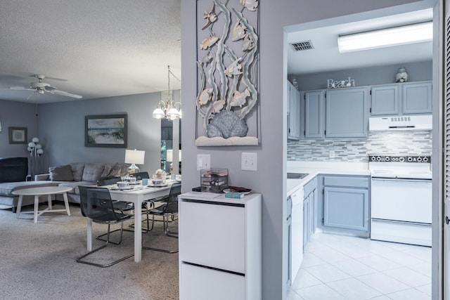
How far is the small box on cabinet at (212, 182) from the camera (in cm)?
180.0
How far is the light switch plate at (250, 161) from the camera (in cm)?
181.5
